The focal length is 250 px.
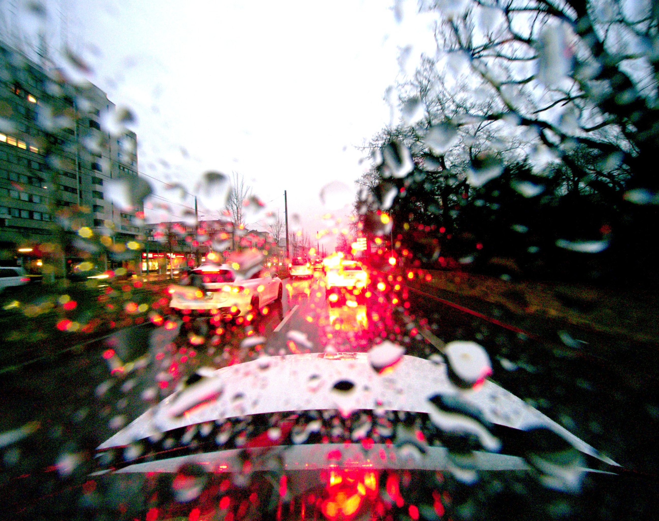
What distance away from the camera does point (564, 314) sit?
5.04 metres

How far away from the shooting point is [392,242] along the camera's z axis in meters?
23.2

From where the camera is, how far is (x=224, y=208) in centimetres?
1522

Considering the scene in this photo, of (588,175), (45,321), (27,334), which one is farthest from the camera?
(588,175)

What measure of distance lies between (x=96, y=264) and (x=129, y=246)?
773cm

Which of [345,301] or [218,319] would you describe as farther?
[345,301]

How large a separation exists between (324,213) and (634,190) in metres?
41.1

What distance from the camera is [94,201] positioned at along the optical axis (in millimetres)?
48769

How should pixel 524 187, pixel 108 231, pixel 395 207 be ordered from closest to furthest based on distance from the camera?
pixel 524 187
pixel 395 207
pixel 108 231

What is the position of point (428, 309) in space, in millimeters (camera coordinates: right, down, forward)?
(2814, 1483, 7380)

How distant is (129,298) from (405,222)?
16.2 m

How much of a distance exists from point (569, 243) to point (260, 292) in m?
8.01

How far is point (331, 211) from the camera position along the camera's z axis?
46345 millimetres

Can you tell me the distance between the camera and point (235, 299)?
17.8 ft

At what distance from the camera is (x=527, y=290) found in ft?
19.6

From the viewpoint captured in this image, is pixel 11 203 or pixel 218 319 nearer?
pixel 218 319

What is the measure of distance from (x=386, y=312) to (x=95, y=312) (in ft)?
31.4

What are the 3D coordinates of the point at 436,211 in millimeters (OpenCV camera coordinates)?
(7667, -3525, 18405)

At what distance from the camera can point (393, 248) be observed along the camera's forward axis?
25.3 meters

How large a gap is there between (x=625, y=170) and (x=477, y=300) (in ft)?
19.1

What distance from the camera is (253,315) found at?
5614mm

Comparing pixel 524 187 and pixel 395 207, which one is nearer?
pixel 524 187

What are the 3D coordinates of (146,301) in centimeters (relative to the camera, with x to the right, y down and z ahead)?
(-733, 164, 964)
